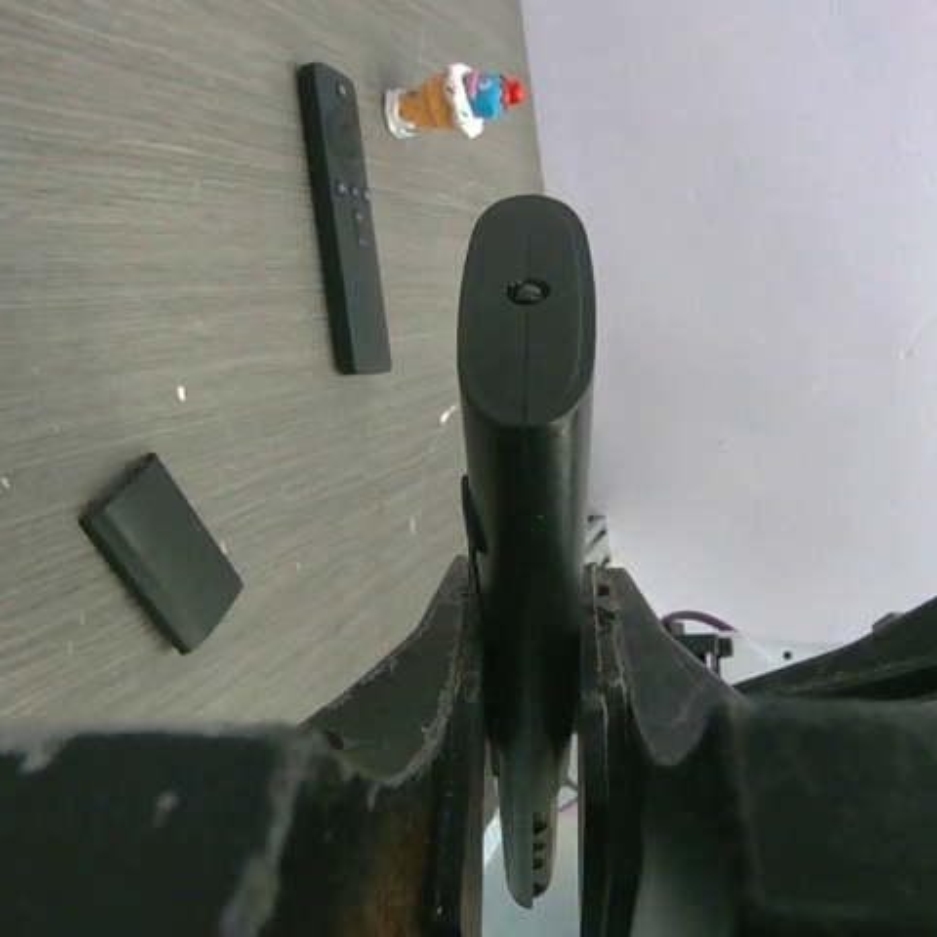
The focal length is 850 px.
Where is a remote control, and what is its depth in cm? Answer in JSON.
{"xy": [348, 244], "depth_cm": 41.7}
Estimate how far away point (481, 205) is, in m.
0.621
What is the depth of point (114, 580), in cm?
27.8
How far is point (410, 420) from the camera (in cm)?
49.1
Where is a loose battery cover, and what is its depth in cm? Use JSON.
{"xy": [161, 553], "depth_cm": 29.1}
